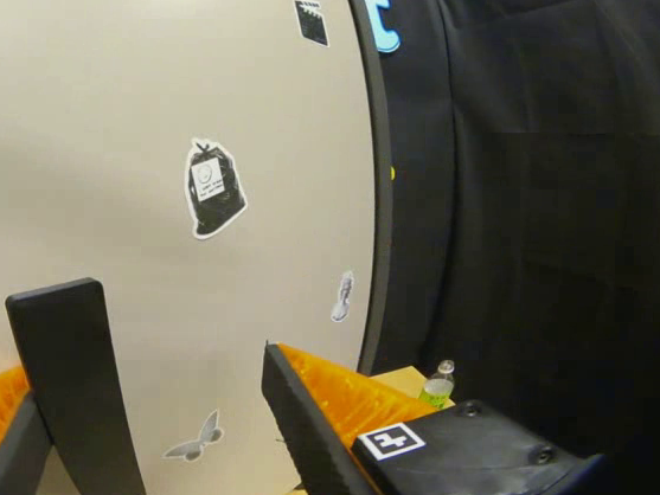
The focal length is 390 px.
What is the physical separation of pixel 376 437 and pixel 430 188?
99.9cm

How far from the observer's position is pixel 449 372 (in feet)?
2.135

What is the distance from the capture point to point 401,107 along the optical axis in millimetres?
929

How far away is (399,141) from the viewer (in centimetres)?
94.4

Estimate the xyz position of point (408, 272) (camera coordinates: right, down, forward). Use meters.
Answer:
(0.218, 0.082, 1.053)

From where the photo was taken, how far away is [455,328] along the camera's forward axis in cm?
113.5

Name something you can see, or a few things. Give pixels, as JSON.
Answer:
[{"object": "long black rectangular bar handle", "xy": [77, 393]}, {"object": "black cloth wall", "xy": [576, 168]}]

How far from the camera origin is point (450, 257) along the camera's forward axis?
113.3 centimetres

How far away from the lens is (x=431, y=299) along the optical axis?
1134 mm

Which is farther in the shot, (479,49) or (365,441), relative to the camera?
(479,49)

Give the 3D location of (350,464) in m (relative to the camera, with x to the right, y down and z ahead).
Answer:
(0.012, 0.062, 0.084)

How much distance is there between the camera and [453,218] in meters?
1.100

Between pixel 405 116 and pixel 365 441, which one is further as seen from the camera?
pixel 405 116

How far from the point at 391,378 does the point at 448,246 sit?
1.451 feet

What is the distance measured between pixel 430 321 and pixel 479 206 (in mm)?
402

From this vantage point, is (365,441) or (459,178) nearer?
(365,441)

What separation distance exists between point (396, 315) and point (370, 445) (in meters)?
1.019

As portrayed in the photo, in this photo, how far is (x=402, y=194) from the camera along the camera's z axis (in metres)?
0.980
